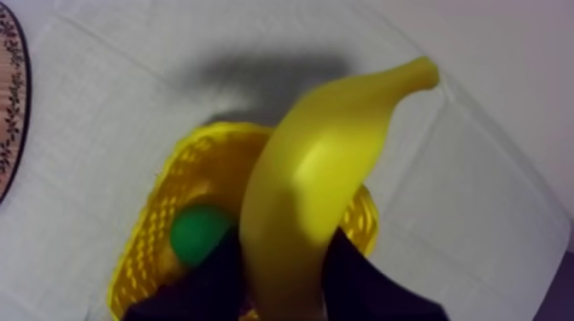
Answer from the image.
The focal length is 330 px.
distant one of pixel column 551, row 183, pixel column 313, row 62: Pixel column 551, row 183.
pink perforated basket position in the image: Not in view.
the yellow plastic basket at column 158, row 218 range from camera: 9.4 inches.
